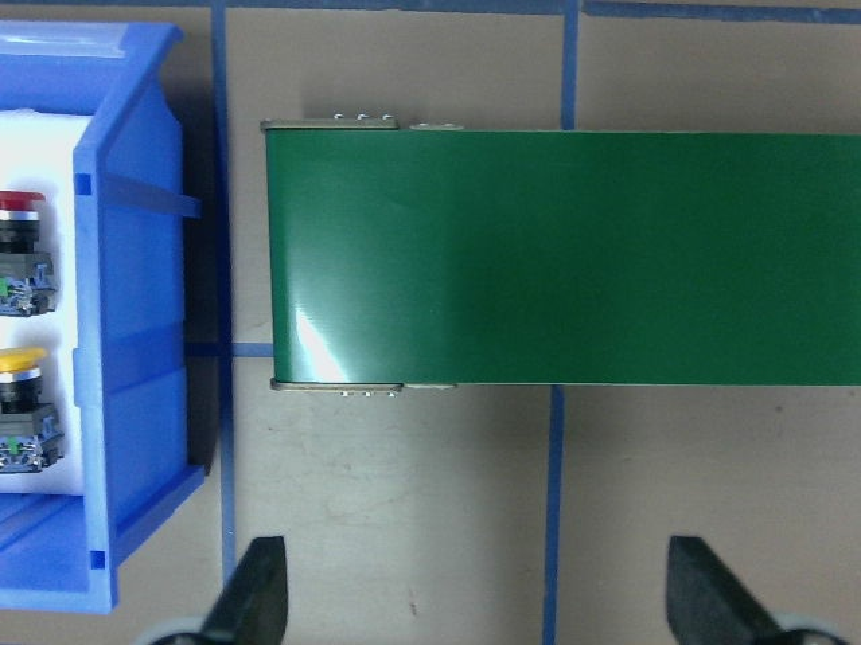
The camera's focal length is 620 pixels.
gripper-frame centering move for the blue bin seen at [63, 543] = left: 23.3 cm and down: 9.5 cm
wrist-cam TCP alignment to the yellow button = left: 28.0 cm and up: 0.9 cm
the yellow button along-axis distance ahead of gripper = 23.6 cm
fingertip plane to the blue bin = 19.7 cm
